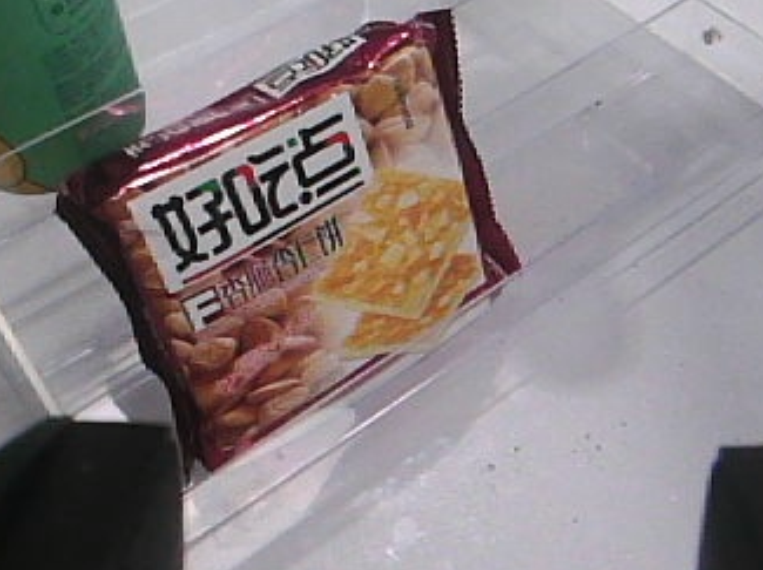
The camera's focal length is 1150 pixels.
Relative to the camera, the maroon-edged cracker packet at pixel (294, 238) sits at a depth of 38.1cm.
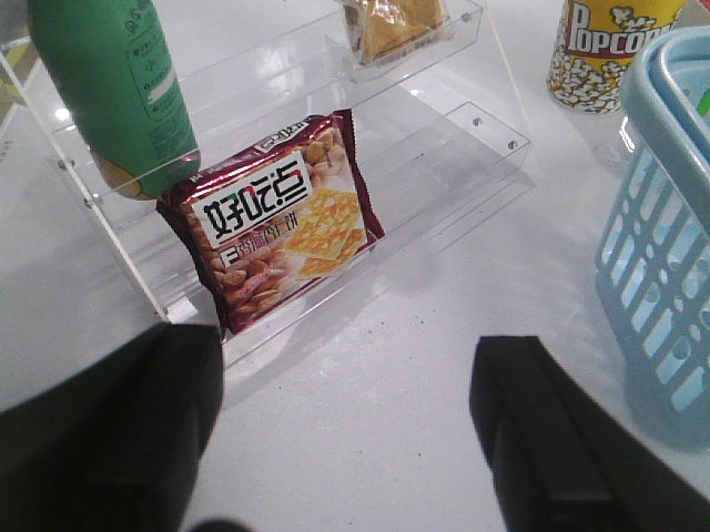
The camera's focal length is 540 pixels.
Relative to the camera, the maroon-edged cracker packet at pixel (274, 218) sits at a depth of 36.8cm.
